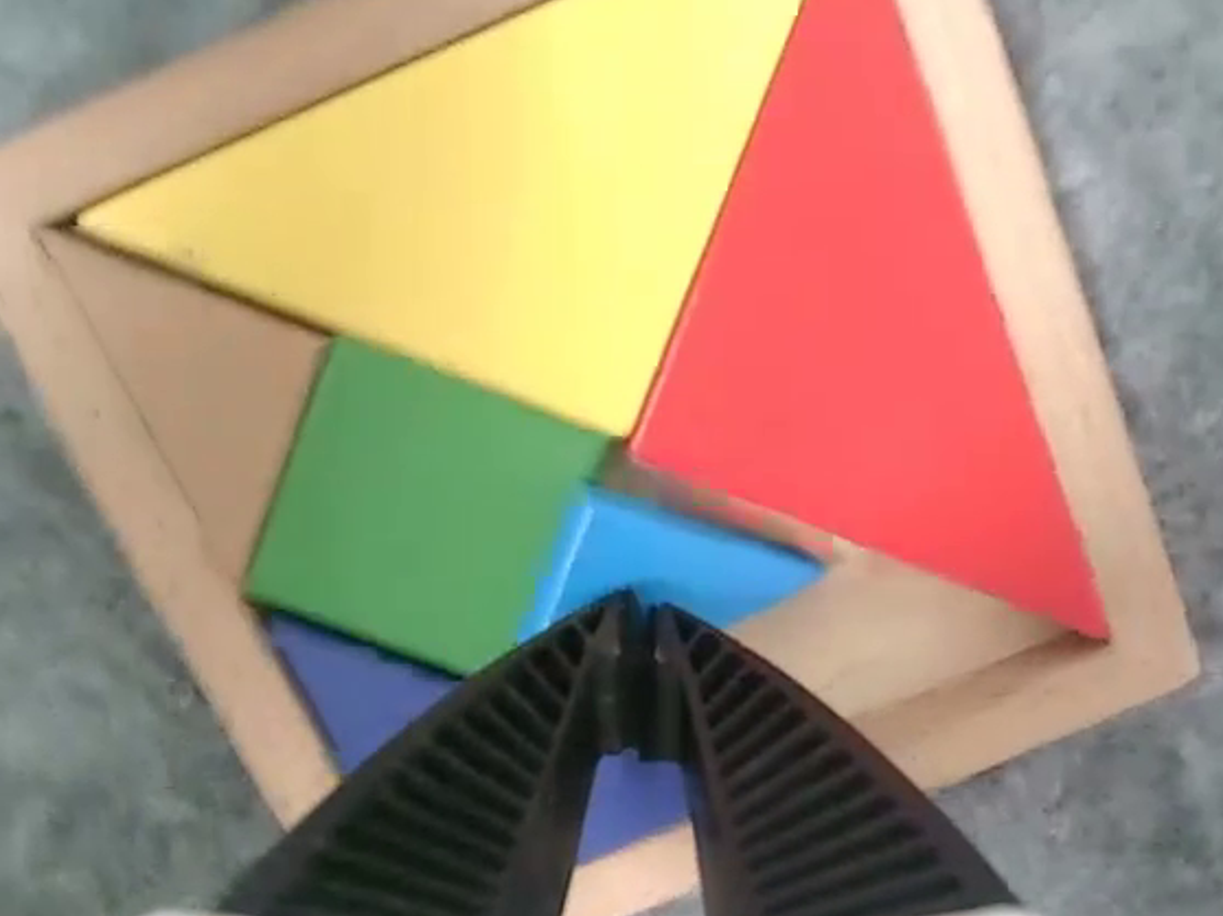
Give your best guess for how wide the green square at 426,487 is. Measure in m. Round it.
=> ~0.03 m
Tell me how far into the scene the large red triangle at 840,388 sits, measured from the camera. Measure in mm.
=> ~122 mm
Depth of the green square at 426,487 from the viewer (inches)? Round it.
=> ~5 in
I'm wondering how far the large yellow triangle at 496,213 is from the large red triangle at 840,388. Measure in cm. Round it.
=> ~5 cm
